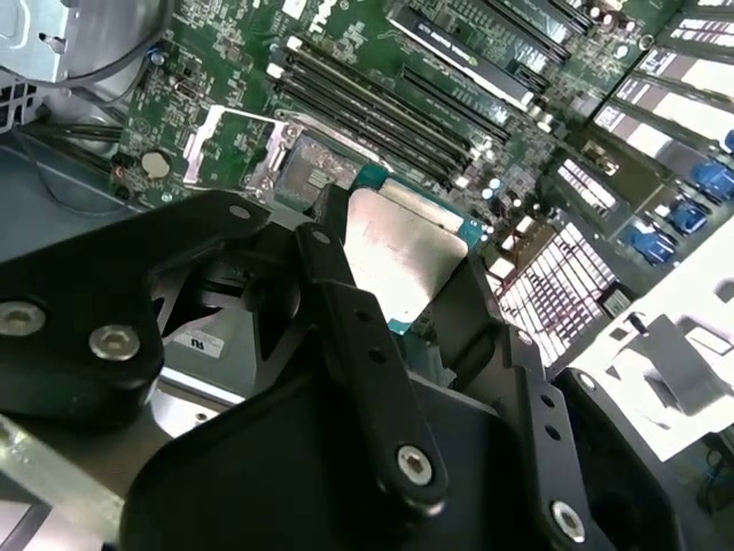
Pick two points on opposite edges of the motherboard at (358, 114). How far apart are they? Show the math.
Real span ≈ 33.0 cm
Opposite edges: (129, 114), (592, 114)
Span in pixels = 592 - 129 = 463 px
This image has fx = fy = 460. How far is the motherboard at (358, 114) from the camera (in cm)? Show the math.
Distance from the camera = focal length · real span / span in pixels = 460 · 33.0 / 463 = 32.8 cm
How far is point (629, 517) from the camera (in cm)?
8.6
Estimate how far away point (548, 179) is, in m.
0.342
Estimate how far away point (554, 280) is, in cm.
30.8
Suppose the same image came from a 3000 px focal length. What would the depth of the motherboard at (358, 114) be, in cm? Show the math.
Distance from the camera = focal length · real span / span in pixels = 3000 · 33.0 / 463 = 213.8 cm
